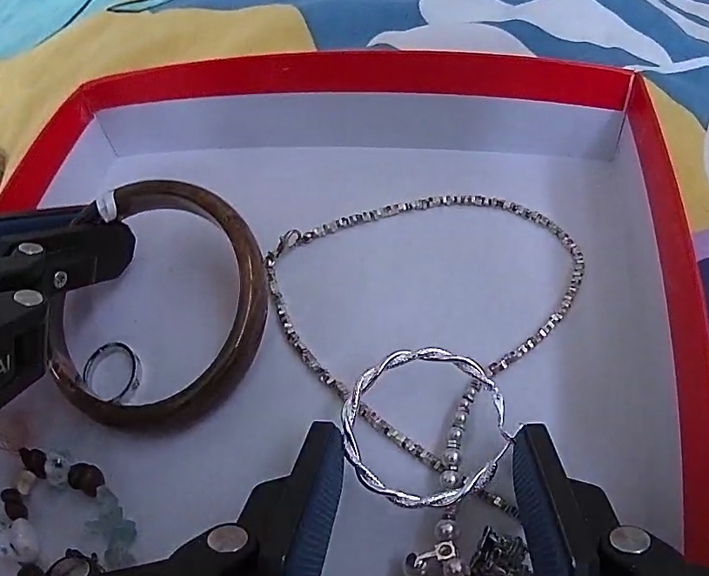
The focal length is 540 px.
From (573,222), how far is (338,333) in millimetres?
78

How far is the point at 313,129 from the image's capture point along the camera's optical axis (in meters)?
0.182

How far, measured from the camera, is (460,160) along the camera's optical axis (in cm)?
17.4

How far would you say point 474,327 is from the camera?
0.142 metres

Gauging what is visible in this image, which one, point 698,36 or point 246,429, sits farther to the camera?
point 698,36

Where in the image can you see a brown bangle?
(234, 318)

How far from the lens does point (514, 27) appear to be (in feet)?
0.679

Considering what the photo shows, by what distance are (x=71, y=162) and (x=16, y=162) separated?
0.297ft

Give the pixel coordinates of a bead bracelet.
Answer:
[69, 492]

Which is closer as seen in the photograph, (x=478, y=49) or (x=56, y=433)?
(x=56, y=433)

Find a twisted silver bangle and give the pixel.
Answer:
(417, 378)

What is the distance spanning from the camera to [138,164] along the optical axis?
0.663 ft

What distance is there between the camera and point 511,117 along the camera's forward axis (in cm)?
16.3

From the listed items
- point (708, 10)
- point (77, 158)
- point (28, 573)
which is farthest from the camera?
point (708, 10)

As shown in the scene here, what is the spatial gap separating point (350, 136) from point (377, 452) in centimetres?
10.8

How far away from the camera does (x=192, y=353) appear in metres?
0.151

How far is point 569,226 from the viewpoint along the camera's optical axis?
0.501 ft

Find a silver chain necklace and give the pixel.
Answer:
[434, 213]

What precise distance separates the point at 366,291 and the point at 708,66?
18.4 centimetres

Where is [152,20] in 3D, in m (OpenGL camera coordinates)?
(-0.130, 0.164, -0.287)

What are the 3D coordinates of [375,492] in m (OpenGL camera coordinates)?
(0.004, -0.048, -0.120)

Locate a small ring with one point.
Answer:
(112, 370)
